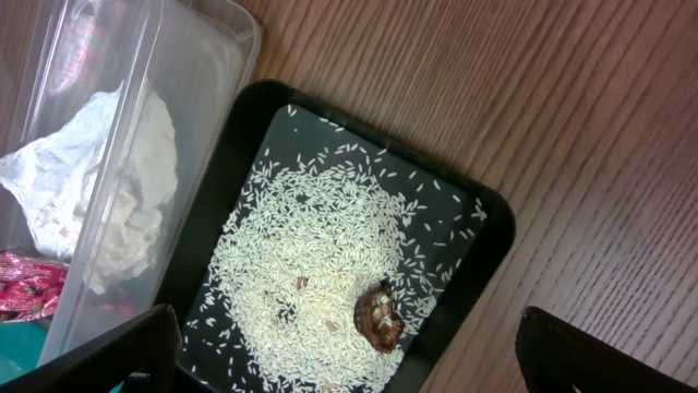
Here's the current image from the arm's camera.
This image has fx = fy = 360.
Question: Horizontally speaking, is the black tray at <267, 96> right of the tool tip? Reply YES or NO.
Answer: NO.

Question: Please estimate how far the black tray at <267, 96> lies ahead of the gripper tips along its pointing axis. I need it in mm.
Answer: 173 millimeters.

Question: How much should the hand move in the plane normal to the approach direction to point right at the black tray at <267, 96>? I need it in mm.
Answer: Left by 54 millimeters; up by 32 millimeters.

